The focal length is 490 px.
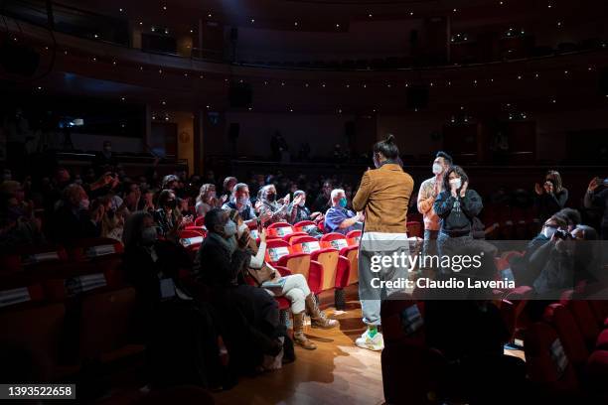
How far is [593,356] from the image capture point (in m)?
2.31

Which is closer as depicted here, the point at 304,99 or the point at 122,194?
the point at 122,194

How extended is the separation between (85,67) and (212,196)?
718 centimetres

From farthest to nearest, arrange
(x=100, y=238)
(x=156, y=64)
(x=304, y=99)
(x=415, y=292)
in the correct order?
(x=304, y=99)
(x=156, y=64)
(x=100, y=238)
(x=415, y=292)

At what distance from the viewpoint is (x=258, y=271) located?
3.73 m

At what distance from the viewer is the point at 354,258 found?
4.79 meters

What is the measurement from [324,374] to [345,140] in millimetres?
14442

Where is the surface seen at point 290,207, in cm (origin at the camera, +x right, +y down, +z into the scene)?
(-18, 7, 659)

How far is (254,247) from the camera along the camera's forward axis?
3695 mm

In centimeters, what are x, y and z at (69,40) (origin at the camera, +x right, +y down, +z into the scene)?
(-519, -359, 1072)

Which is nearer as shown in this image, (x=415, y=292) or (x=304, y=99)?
(x=415, y=292)

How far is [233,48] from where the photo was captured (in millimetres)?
14266

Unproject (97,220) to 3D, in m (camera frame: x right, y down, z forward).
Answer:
(-2.22, 0.20, 5.22)

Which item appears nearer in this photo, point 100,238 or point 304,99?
point 100,238

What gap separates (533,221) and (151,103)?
459 inches

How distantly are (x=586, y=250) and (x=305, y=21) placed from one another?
42.8ft

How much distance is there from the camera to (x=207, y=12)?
14.0 metres

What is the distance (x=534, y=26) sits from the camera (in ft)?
48.2

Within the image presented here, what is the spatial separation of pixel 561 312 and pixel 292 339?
1992 mm

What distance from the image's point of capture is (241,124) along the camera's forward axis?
16938 millimetres

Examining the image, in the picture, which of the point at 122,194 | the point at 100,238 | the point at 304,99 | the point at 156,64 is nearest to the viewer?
the point at 100,238

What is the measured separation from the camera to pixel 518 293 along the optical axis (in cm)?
347

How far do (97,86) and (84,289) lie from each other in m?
11.1
